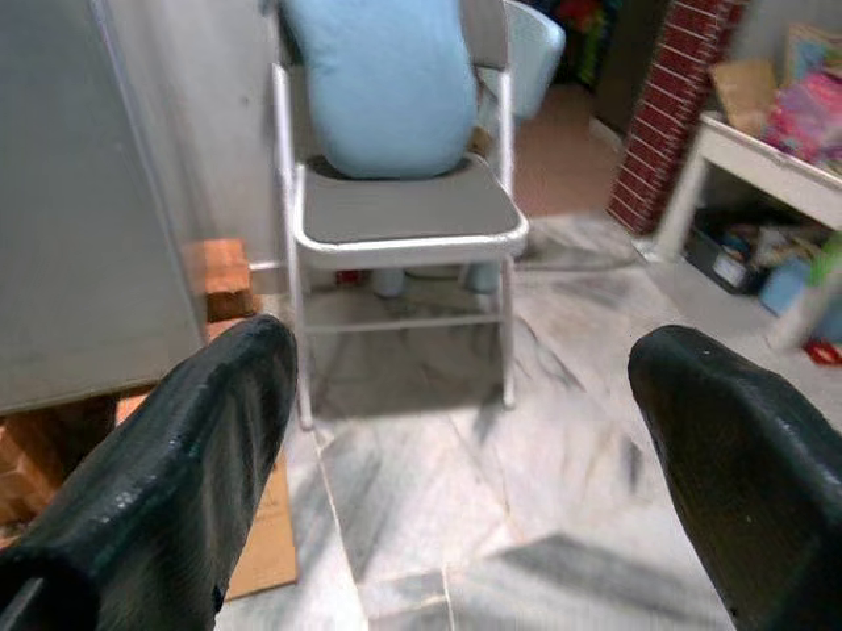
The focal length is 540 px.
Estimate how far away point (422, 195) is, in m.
0.940
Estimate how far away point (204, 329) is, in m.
0.872
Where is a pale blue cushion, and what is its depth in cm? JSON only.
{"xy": [387, 62], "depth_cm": 89.7}
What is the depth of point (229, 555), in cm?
7.5
